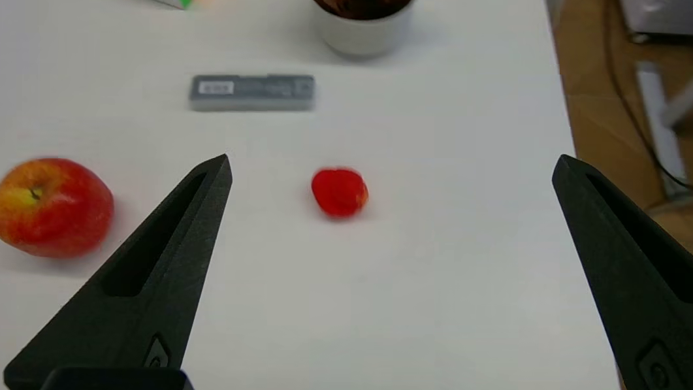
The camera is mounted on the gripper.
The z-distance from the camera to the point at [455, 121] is 43 centimetres.
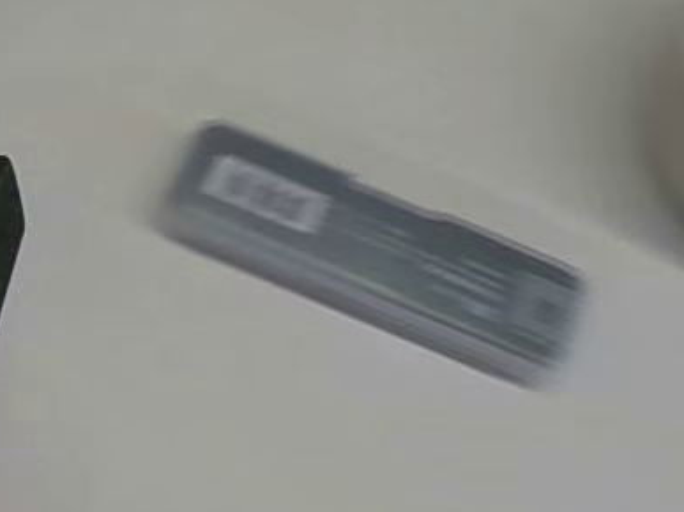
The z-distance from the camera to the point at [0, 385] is 33 centimetres.
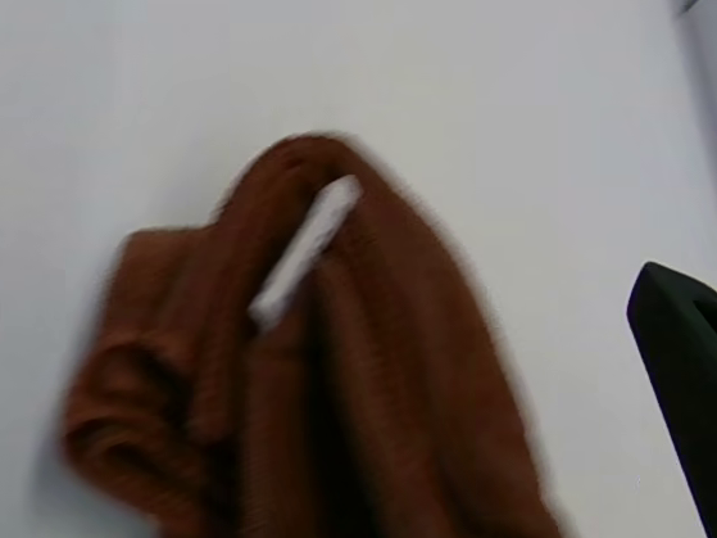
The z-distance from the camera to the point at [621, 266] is 35 centimetres.
